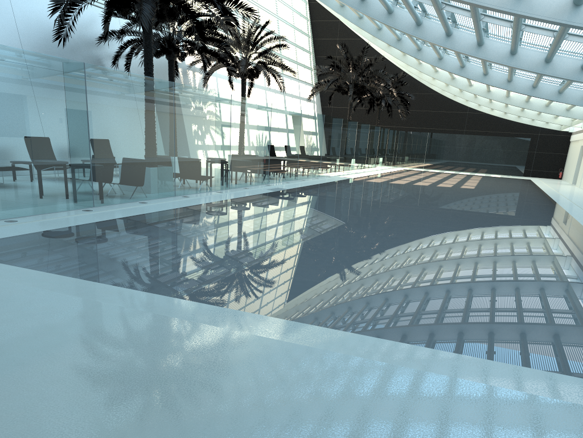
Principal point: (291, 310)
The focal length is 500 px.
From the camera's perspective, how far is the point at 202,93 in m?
12.9

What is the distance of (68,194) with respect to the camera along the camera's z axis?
938 cm

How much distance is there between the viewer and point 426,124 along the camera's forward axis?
38.2 meters

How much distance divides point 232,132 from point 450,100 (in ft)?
93.2

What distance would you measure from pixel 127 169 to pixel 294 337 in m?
8.16

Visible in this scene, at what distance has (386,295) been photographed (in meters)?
5.60

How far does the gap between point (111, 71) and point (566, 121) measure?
28.5 m

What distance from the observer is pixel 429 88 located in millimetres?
37438

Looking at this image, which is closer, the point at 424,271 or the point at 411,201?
the point at 424,271

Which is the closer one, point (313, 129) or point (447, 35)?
point (447, 35)

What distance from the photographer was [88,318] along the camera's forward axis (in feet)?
13.9

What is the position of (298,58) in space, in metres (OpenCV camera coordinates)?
(0.48, -18.54, 36.43)

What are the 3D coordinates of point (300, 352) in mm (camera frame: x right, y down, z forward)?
(68, 315, 3850)

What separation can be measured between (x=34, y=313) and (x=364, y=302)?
3.17 metres

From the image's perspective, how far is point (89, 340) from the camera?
12.5 ft

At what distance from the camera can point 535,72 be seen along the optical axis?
14114 millimetres

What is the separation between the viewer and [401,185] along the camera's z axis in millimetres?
21457

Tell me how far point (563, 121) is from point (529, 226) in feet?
73.8

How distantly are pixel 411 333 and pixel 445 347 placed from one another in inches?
14.2

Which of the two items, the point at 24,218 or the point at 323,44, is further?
the point at 323,44

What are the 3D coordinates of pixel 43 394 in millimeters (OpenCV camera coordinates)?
(-1502, 504, 3006)

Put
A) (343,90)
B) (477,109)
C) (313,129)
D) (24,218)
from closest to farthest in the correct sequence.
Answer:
1. (24,218)
2. (313,129)
3. (343,90)
4. (477,109)

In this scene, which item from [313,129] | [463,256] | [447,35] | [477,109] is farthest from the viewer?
[477,109]
